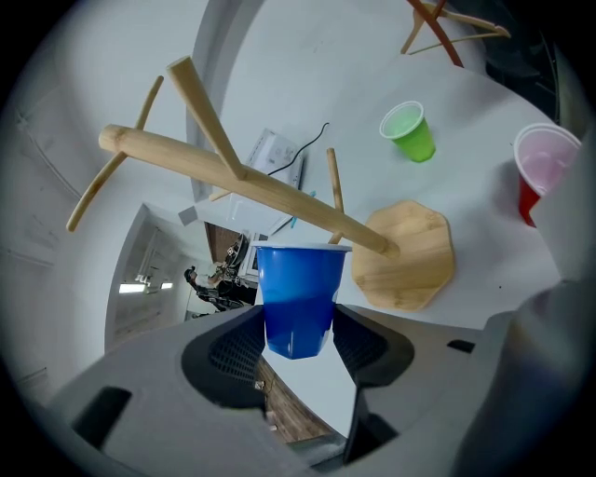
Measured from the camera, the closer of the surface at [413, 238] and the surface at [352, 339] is the surface at [352, 339].
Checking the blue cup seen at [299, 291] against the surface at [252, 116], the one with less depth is the blue cup seen at [299, 291].
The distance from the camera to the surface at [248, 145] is 87.6 centimetres.
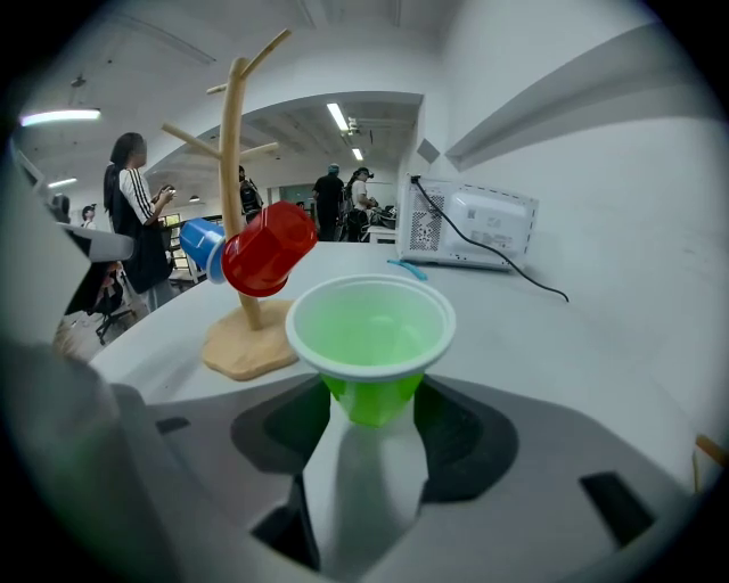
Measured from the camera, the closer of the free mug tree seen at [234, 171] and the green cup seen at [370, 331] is the green cup.
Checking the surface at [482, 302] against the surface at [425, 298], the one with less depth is the surface at [425, 298].
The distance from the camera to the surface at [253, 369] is 14.4 centimetres.
